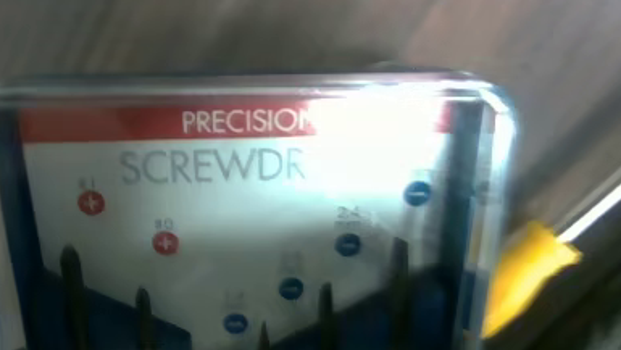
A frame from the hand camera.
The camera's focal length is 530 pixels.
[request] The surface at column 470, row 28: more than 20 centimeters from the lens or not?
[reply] Nope.
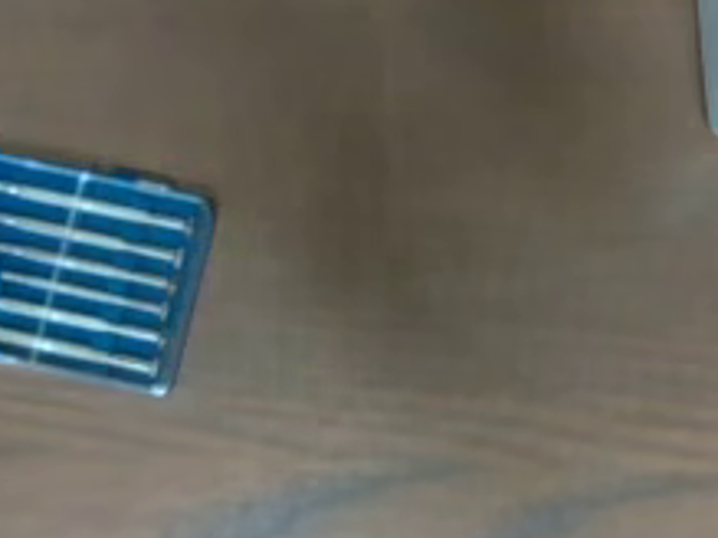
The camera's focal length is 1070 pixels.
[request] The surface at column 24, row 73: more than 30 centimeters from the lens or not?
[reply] Yep.
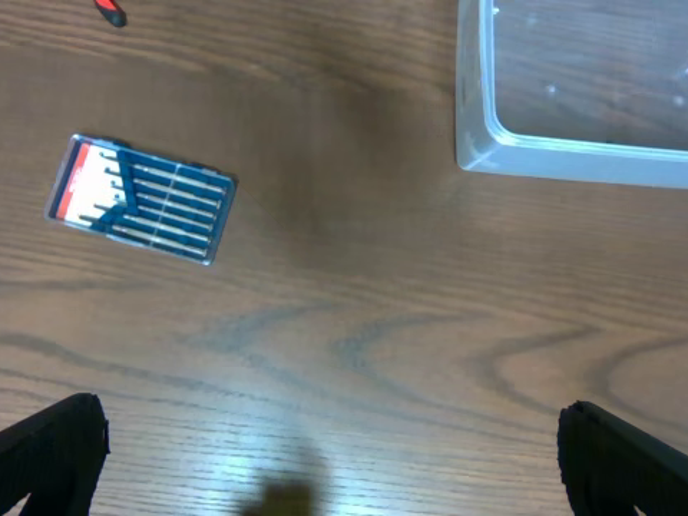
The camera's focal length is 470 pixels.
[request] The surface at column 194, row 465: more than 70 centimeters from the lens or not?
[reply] Nope.
